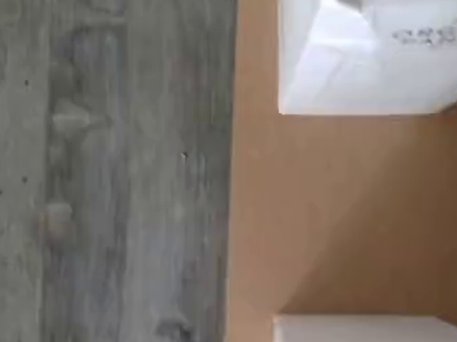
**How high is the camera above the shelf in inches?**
13.5 in.

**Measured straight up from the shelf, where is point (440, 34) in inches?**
6.4 in.

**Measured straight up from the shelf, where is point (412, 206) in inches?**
0.0 in.

